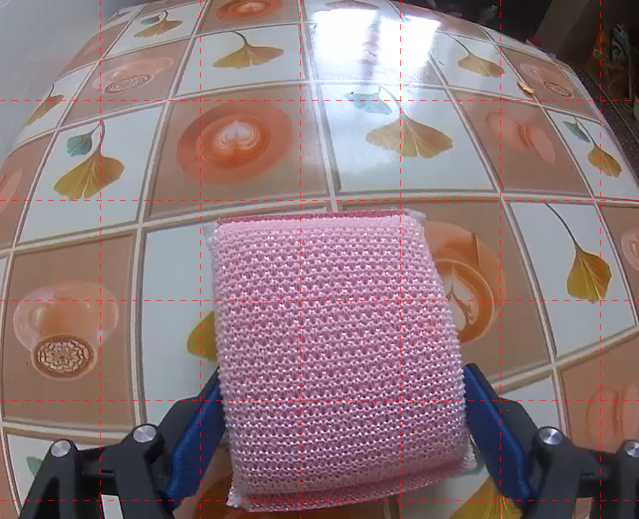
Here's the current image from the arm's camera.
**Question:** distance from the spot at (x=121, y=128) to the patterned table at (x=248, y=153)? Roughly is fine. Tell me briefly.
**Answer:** Approximately 10 cm.

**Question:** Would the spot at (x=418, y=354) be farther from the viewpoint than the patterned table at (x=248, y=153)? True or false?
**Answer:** False.

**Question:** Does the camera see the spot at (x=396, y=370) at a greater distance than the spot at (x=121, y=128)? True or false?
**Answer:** False.

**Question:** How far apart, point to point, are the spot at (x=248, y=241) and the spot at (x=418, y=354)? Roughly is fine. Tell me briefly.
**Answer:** Around 7 cm.

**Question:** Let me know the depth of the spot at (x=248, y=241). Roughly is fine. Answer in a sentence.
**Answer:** It's roughly 11 cm from the lens.

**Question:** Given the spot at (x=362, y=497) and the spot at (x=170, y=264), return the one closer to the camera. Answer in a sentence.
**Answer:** The spot at (x=362, y=497) is closer.

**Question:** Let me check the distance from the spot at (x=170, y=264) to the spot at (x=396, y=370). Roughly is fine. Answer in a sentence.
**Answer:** It comes to 11 cm.

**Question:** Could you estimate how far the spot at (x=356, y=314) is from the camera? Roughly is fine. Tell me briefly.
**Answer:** Depth: 10 cm.

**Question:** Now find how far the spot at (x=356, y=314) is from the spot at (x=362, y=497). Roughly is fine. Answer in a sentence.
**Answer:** They're about 6 cm apart.

